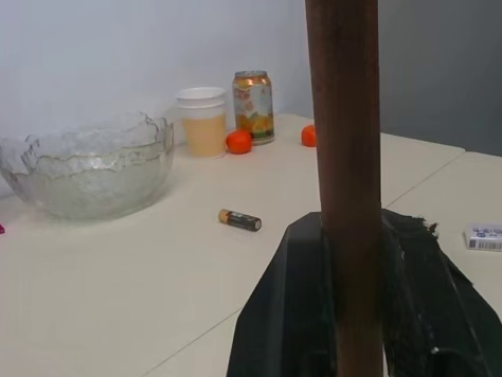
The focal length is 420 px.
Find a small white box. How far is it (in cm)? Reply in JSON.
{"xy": [496, 238], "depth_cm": 37.7}
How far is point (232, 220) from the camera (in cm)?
43.8
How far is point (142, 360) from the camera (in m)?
0.275
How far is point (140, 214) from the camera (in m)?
0.473
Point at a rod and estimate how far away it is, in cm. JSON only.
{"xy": [340, 143], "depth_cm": 7.5}
